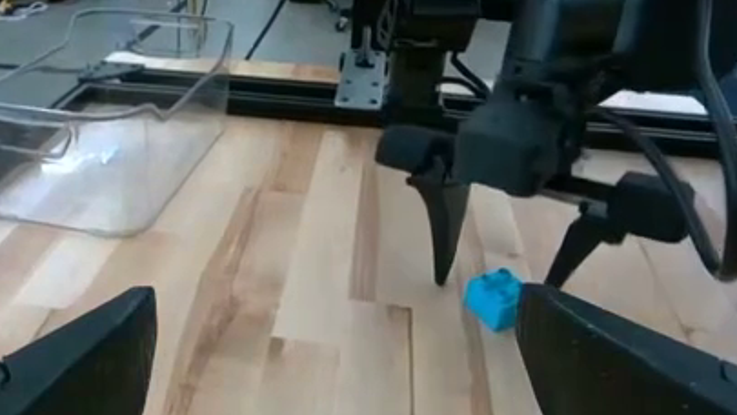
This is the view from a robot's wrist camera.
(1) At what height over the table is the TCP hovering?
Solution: 192mm
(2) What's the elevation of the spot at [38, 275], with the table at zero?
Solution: 0mm
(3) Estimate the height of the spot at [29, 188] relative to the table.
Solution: 31mm
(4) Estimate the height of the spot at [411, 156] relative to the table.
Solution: 87mm
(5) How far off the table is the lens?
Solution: 267mm
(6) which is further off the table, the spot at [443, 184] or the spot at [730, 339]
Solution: The spot at [443, 184]
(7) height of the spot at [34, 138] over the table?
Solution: 76mm
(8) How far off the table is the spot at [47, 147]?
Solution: 70mm
